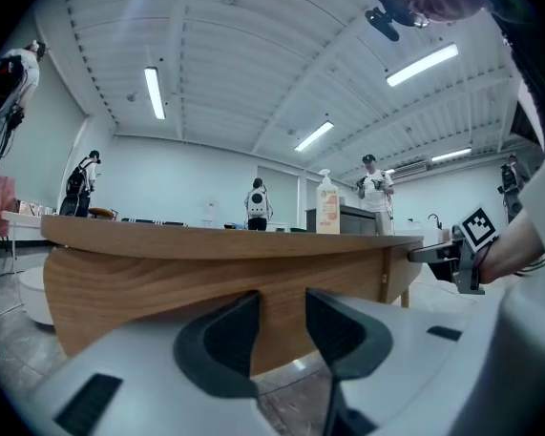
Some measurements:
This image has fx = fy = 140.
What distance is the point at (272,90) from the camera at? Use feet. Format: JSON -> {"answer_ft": 6.6}
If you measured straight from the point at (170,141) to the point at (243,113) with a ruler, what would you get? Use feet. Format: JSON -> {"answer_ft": 6.6}
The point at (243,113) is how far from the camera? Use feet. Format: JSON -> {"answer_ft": 8.4}
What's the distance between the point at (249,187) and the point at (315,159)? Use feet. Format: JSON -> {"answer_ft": 7.2}
